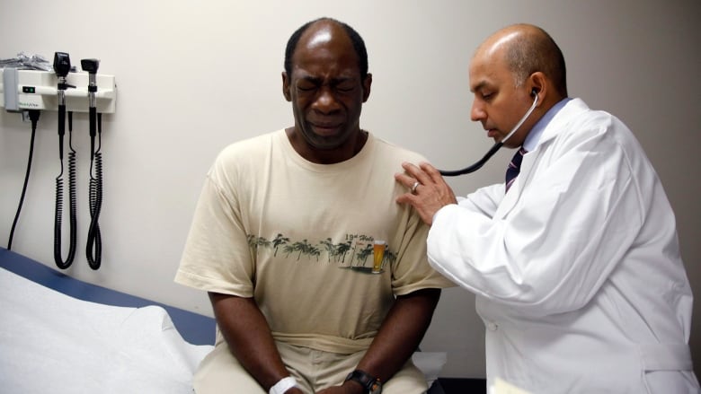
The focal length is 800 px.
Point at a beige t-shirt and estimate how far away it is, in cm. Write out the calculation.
Location: (307, 240)
Edge pixels: (197, 208), (450, 284)
Apparent size = sqrt((450 - 197)**2 + (284 - 208)**2) = 264 px
Actual size ~ 48.3 cm
Depth = focal length * actual size / apparent size = 800 * 48.3 / 264 = 146.4 cm
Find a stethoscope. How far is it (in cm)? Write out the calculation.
Location: (493, 146)
Edge pixels: (444, 176), (537, 102)
Apparent size = sqrt((537 - 444)**2 + (176 - 102)**2) = 119 px
Actual size ~ 22.8 cm
Depth = focal length * actual size / apparent size = 800 * 22.8 / 119 = 153.3 cm
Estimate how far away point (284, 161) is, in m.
1.471
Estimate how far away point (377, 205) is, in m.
1.458
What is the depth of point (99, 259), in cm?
180.2
